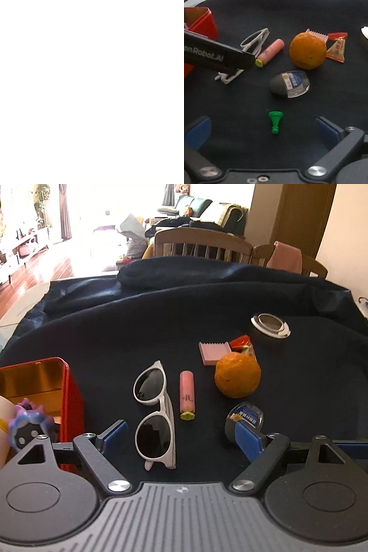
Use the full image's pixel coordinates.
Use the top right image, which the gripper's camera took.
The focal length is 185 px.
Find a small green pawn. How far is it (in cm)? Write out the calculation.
Pixel: (274, 121)
Edge pixels: (275, 111), (275, 134)
Span in pixels = 134 - 111 = 23 px
Real span: about 2.7 cm
Depth = focal length * real span / span in pixels = 185 * 2.7 / 23 = 21.7 cm
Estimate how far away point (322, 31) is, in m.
0.32
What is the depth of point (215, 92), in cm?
25.9
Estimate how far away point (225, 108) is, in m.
0.24
